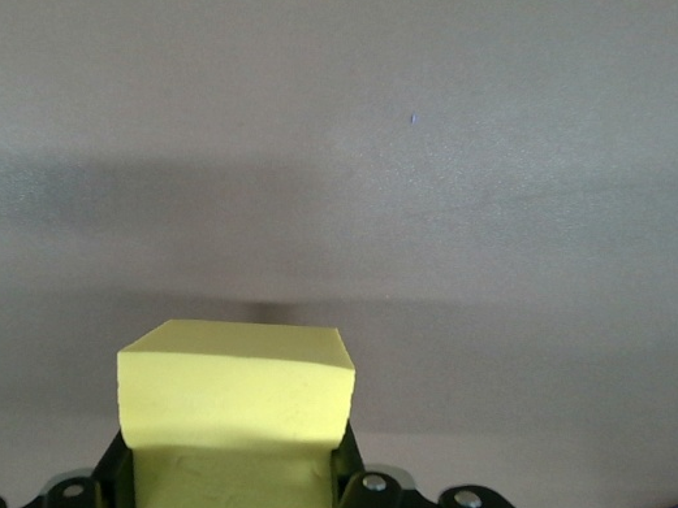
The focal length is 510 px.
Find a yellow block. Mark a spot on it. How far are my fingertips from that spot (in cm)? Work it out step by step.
Where the fingertips would meet: pixel (236, 437), depth ≈ 16.4 cm
Yellow block: pixel (233, 408), depth ≈ 13.1 cm
Forward = object depth − fingertip depth = 13.1 − 16.4 = -3.3 cm
Right of the fingertips ≈ 0.1 cm
Down from the fingertips ≈ -1.9 cm
Straight-line distance = √(forward² + right² + down²) = √((-3.3)² + 0.1² + (-1.9)²) = 3.8 cm
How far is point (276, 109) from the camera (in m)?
0.221
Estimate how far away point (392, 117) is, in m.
0.219
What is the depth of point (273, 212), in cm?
22.7
